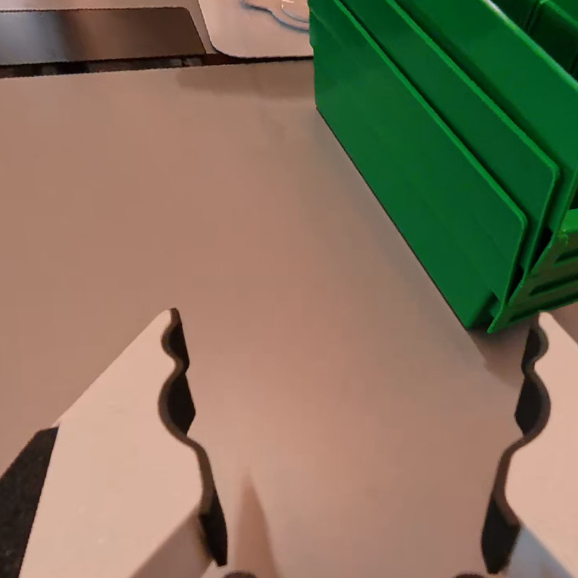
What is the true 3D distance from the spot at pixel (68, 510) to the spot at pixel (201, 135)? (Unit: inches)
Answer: My estimate is 14.4 inches.
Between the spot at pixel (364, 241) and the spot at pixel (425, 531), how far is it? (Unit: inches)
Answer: It comes to 8.0 inches.
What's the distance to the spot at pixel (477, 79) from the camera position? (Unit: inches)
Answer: Somewhere near 8.4 inches.
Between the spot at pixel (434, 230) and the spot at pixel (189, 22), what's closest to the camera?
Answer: The spot at pixel (434, 230) is closer.
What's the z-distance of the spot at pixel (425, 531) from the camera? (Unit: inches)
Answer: Around 7.9 inches.
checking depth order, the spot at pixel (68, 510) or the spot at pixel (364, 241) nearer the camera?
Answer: I'd say the spot at pixel (68, 510).
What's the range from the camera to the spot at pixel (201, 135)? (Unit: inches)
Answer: Close to 15.7 inches.
